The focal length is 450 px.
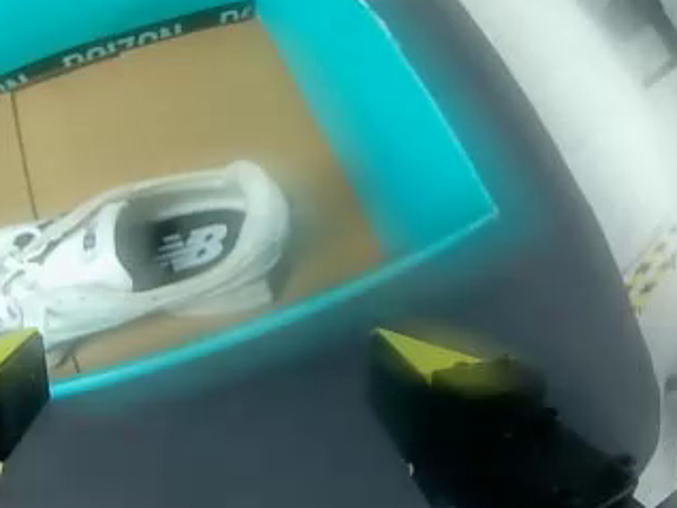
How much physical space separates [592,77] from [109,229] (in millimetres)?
2022

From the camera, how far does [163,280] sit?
252 millimetres

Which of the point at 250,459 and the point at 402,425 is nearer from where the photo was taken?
the point at 402,425

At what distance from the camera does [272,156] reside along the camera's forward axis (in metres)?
0.364

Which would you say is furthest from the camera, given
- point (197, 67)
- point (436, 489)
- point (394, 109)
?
point (197, 67)

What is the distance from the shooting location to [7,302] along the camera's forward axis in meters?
0.215

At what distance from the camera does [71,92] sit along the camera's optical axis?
33.1 centimetres

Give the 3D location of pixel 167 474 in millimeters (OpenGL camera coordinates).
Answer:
(-115, -174, -298)

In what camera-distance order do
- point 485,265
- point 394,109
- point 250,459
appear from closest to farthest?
point 394,109 → point 250,459 → point 485,265

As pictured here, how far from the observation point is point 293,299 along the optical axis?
345mm

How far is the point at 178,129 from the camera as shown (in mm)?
350

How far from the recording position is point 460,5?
1.551 feet

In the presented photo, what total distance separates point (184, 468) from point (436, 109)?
0.977 ft

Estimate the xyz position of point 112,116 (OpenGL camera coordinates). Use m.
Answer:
(-0.192, 0.116, -0.337)

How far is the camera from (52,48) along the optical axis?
0.975ft

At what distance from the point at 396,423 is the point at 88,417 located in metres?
0.287

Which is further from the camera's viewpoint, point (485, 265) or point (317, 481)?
point (485, 265)

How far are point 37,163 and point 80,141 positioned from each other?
1.68 inches

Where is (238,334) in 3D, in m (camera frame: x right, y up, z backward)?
(-0.041, -0.034, -0.184)

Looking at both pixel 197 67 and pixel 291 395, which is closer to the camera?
pixel 291 395

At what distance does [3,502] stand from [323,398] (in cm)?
27.7

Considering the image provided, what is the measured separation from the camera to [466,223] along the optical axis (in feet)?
0.826

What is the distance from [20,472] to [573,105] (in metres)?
1.905
